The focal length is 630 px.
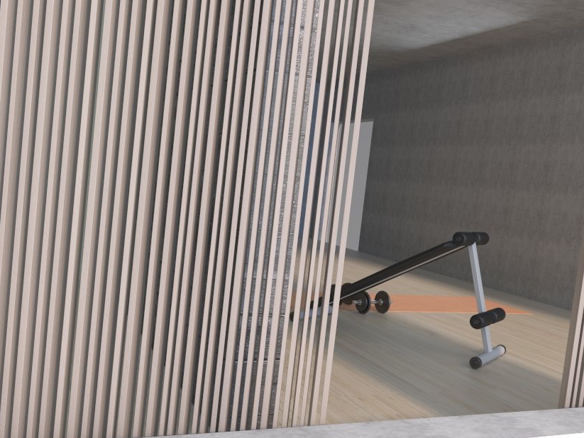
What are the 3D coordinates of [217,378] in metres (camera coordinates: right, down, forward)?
(-0.19, 0.41, 1.61)

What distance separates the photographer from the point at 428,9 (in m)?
6.21

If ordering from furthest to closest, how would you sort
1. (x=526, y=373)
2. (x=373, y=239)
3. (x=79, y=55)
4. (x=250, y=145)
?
(x=373, y=239)
(x=526, y=373)
(x=250, y=145)
(x=79, y=55)

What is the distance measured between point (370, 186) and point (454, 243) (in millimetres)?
5925

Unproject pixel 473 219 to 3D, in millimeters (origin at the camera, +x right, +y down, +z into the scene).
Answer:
(2146, 0, 7406)

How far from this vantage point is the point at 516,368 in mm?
3599

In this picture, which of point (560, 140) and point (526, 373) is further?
point (560, 140)

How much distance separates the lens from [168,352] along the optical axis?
1.54 metres

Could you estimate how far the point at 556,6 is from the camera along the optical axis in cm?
566

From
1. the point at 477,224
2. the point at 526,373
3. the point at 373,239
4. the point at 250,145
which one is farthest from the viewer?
the point at 373,239

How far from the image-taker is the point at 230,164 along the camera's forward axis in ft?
5.14

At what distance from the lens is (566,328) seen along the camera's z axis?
5073mm

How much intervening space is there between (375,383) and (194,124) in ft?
6.33

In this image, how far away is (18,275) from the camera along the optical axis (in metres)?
1.40

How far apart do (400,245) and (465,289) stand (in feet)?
6.74

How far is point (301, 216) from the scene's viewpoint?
11412mm

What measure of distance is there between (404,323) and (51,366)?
3.43 meters

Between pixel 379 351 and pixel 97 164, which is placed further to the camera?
pixel 379 351

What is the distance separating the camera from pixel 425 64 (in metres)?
8.54

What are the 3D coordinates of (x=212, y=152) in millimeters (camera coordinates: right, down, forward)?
(-195, -162, 1553)

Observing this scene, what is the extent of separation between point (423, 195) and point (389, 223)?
2.81 ft

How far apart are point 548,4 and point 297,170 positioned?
4.49 meters

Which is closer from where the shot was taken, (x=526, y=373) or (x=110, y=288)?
(x=110, y=288)
